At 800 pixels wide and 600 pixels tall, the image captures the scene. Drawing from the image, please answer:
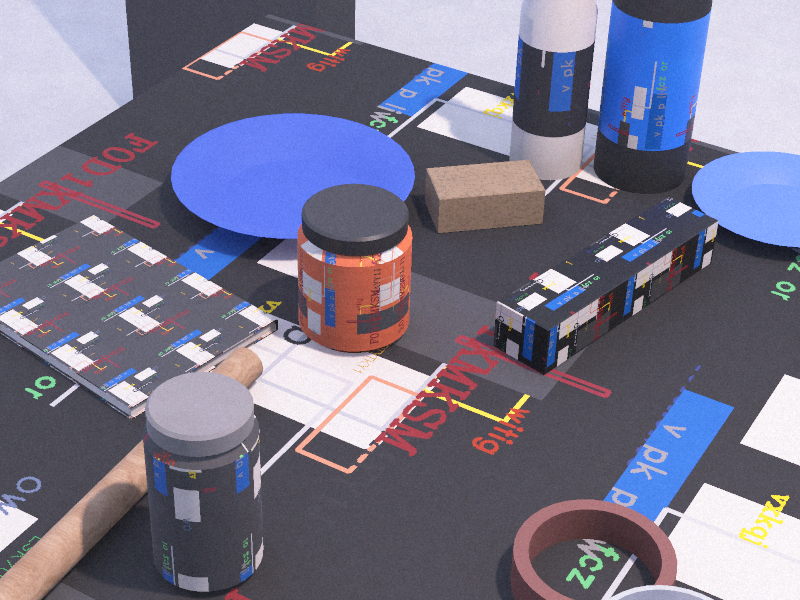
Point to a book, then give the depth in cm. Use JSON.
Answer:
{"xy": [120, 313], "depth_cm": 109.4}

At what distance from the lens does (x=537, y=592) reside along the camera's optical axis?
2.848 ft

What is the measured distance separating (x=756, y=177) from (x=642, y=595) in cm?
57.8

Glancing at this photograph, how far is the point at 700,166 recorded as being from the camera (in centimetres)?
130.1

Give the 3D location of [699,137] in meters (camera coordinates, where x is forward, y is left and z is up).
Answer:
(2.927, -0.560, 0.304)

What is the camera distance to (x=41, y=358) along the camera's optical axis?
1065mm

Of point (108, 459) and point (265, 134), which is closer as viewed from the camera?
point (108, 459)

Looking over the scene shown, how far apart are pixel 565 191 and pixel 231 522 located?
0.505 meters

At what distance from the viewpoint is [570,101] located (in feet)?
4.059

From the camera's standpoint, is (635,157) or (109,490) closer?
(109,490)

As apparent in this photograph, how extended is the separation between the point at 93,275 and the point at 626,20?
443mm

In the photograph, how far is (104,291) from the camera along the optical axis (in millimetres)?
1115

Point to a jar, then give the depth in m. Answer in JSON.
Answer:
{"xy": [354, 268], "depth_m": 1.033}

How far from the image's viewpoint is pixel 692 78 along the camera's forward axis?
3.984ft

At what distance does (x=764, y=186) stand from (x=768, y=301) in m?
0.158

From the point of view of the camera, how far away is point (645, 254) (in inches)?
44.10

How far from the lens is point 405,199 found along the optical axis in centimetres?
120.0

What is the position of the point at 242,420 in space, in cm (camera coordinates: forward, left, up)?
(83.7, 8.4, -6.4)

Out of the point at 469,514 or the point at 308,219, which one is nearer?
the point at 469,514
